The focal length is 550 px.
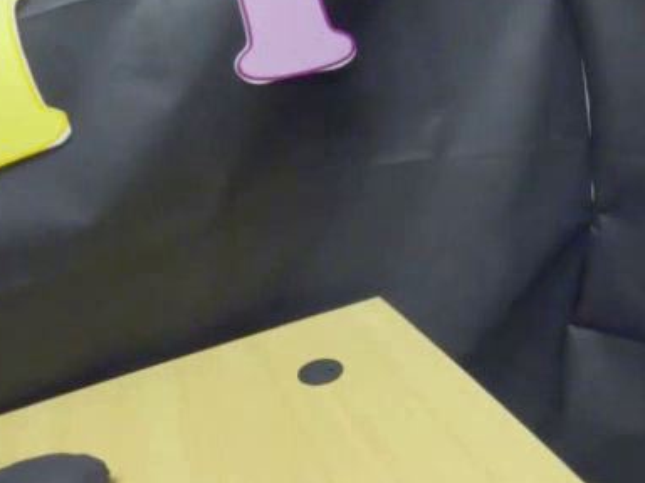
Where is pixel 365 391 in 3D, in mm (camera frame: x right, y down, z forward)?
(48, 180, 556)

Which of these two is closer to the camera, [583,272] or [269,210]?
[269,210]

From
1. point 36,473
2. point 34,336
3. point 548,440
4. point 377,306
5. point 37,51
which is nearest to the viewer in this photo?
point 36,473

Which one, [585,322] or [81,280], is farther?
[585,322]

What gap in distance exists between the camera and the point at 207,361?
683 millimetres

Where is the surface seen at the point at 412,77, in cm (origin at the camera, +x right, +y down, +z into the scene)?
(12.6, -26.7, 72.7)

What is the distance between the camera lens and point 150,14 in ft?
1.947

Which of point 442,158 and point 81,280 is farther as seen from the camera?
point 442,158

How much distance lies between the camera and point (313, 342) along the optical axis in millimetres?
684

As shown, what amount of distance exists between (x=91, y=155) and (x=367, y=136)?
354 mm

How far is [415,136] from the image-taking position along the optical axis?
2.467ft

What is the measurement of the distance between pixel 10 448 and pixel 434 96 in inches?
30.69

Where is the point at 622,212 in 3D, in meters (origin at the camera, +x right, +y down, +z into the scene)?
(0.491, -0.086, 0.804)

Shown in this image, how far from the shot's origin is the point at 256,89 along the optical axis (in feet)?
2.166

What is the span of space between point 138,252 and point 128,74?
0.258 metres

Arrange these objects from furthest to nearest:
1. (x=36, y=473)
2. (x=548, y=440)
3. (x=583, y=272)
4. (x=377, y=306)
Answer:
1. (x=548, y=440)
2. (x=583, y=272)
3. (x=377, y=306)
4. (x=36, y=473)

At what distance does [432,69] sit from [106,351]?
25.00 inches

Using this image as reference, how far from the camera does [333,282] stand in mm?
776

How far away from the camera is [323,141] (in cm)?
71.2

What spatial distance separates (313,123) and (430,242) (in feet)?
0.870

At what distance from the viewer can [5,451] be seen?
542 mm

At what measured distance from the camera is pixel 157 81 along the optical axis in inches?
24.25

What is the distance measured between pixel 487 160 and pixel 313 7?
0.352m
